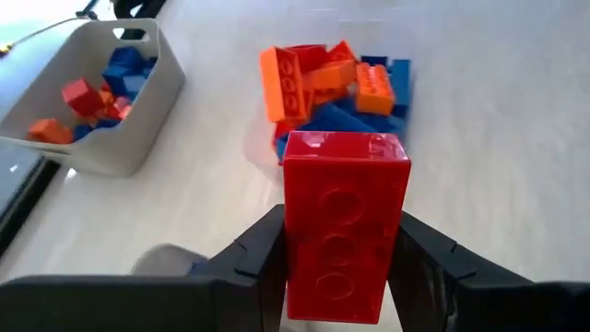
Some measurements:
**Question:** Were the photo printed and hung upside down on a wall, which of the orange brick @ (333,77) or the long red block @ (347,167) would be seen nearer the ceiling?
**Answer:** the long red block

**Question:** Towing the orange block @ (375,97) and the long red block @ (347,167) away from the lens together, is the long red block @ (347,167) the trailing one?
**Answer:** yes

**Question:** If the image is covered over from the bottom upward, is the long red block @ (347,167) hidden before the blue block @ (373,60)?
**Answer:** yes

